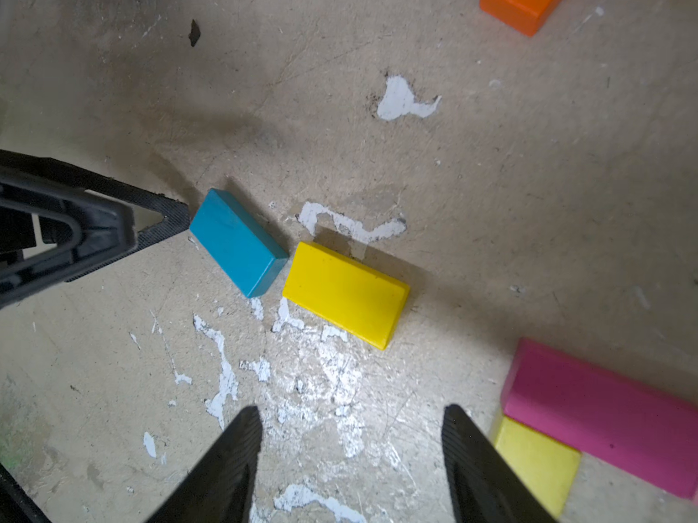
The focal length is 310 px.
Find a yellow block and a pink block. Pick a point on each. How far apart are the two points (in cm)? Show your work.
Yellow block: pixel (333, 286), depth ≈ 15.4 cm
Pink block: pixel (595, 410), depth ≈ 11.5 cm
Gap in the image plane ≈ 10.7 cm
Depth gap = 15.4 - 11.5 = 3.9 cm
Total distance = √(gap in the image plane² + depth gap²) = √(10.7² + 3.9²) = 11.4 cm
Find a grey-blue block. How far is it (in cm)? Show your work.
Pixel: (238, 244)
Edge pixels: (201, 206), (273, 281)
Size in the image = √((273 - 201)² + (281 - 206)²) = 104 px
Actual size ≈ 6.2 cm
Distance from the camera = focal length · actual size / size in the image = 310 · 6.2 / 104 = 18.5 cm
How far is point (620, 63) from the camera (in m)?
0.124
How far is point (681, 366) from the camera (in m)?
0.118
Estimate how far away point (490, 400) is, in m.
0.142
